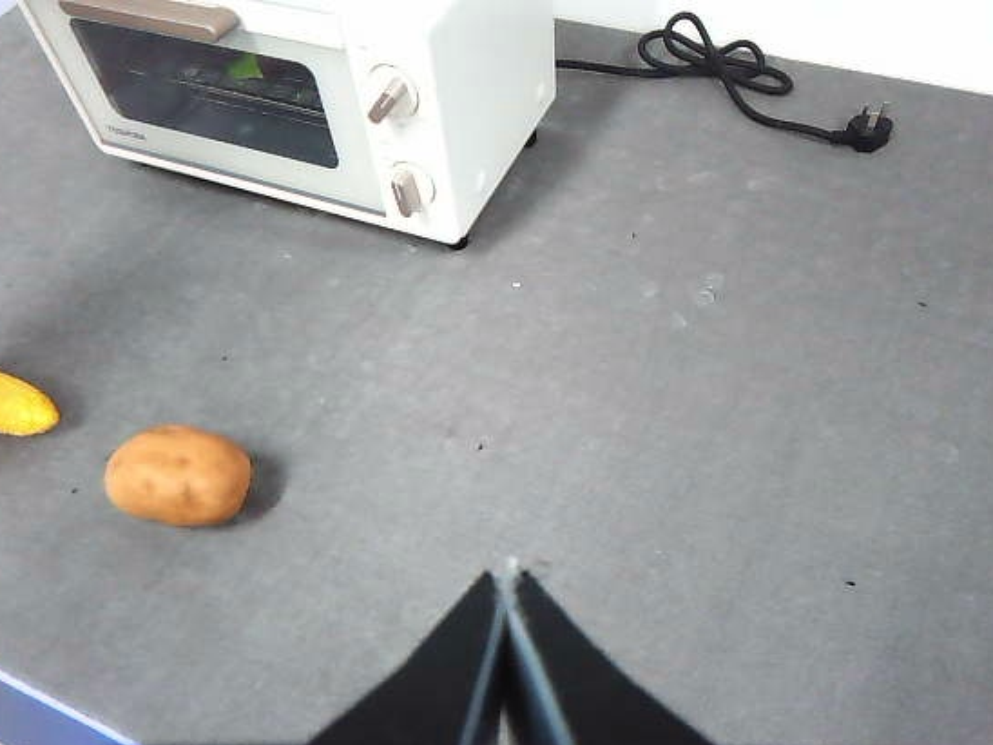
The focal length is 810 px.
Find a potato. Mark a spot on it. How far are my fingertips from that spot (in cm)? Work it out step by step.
Where the fingertips would meet: at (508, 589), depth ~ 13.4 cm
Potato: at (178, 475), depth ~ 50.3 cm
Forward = object depth - fingertip depth = 50.3 - 13.4 = 36.9 cm
Right of the fingertips ~ -20.3 cm
Down from the fingertips ~ 0.1 cm
Distance = sqrt(forward**2 + right**2 + down**2) = sqrt(36.9**2 + (-20.3)**2 + 0.1**2) = 42.1 cm
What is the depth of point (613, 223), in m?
0.688
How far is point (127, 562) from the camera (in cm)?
52.9
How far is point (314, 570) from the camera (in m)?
0.519
